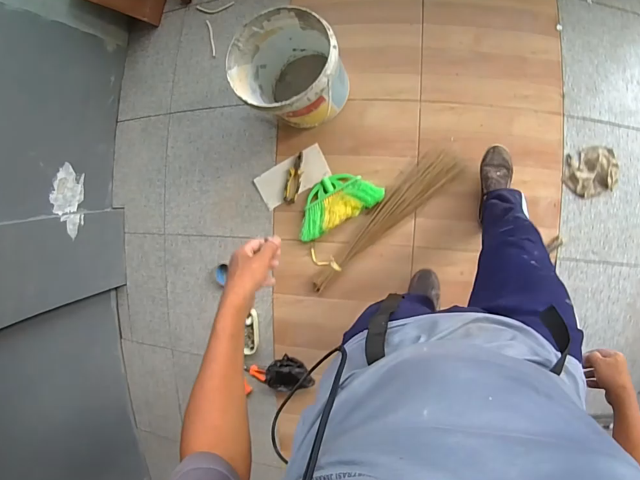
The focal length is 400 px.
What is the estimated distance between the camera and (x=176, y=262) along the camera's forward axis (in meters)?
1.53

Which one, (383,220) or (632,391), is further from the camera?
(383,220)

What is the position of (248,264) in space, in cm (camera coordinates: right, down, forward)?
(-10.7, 3.5, 58.4)

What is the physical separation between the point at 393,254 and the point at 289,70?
0.74 meters

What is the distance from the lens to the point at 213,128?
144.9 centimetres

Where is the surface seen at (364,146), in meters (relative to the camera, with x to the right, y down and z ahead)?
(0.141, -0.309, 1.287)

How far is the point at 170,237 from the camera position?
1.55 m

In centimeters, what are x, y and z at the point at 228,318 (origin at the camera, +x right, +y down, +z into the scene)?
(-12.5, 10.3, 51.5)

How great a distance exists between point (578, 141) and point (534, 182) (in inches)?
8.51

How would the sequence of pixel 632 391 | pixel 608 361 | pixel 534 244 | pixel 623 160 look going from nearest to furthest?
pixel 632 391
pixel 608 361
pixel 534 244
pixel 623 160

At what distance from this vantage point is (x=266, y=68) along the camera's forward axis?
48.68 inches

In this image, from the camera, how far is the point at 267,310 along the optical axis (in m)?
1.43

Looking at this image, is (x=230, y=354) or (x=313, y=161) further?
(x=313, y=161)

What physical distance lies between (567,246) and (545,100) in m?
0.50

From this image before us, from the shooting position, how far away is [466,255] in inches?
47.62

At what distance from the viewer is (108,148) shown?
1542 millimetres

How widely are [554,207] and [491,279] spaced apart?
696mm

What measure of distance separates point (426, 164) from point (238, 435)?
1.03 m

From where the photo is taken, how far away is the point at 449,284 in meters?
1.23

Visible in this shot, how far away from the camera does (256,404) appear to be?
1.50 meters

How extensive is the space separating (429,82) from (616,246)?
33.59 inches

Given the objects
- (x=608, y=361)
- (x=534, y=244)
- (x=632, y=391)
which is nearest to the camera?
(x=632, y=391)

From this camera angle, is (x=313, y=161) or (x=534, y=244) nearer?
(x=534, y=244)
